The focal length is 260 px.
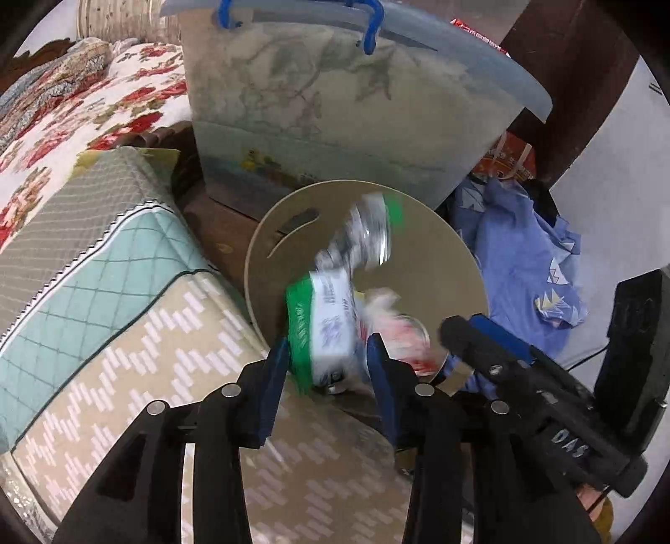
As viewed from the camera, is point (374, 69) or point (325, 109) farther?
point (325, 109)

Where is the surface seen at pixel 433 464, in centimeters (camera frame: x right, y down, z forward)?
(2.5, 4.4, 4.7)

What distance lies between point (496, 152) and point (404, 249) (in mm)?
790

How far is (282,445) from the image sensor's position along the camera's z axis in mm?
114

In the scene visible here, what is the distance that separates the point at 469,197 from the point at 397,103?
466 millimetres

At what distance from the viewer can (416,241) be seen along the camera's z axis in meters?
0.267

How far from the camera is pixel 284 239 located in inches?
9.50

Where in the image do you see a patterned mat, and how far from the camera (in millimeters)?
(168,368), 121 millimeters

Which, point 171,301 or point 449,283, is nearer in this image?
point 171,301

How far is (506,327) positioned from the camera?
0.410 m

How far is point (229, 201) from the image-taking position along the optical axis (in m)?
0.431

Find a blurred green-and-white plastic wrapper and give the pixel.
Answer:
[331,318]

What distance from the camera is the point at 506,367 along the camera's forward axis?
8.7cm

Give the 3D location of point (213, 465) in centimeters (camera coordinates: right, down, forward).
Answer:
(-2.8, 4.5, 4.6)

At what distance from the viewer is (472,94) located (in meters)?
0.152

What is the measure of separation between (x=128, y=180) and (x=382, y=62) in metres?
0.259

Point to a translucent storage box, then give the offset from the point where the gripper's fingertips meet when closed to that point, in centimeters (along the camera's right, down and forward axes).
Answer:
(335, 105), offset (0.7, -20.9, 8.1)

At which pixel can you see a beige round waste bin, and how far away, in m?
(434,261), 0.262 m

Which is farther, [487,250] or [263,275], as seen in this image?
[487,250]

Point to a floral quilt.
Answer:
(84,109)

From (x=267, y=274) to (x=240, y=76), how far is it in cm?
23.1

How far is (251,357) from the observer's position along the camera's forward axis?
13.4cm
